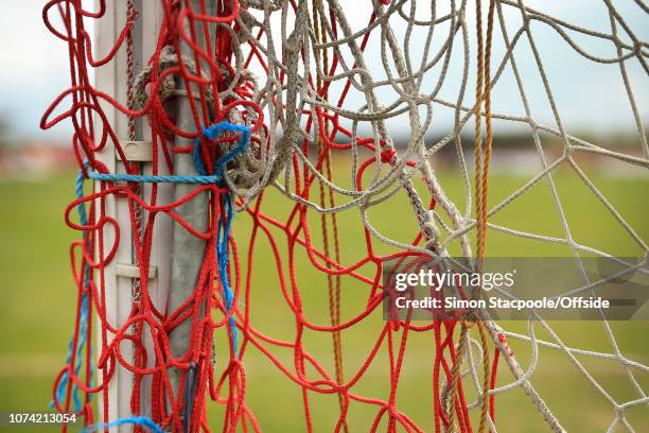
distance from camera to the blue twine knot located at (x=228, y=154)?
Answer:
103.4 cm.
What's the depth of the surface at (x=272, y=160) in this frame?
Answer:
104.8 cm.
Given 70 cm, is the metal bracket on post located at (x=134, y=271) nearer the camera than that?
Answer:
No.
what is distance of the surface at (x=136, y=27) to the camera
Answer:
104.2 cm.
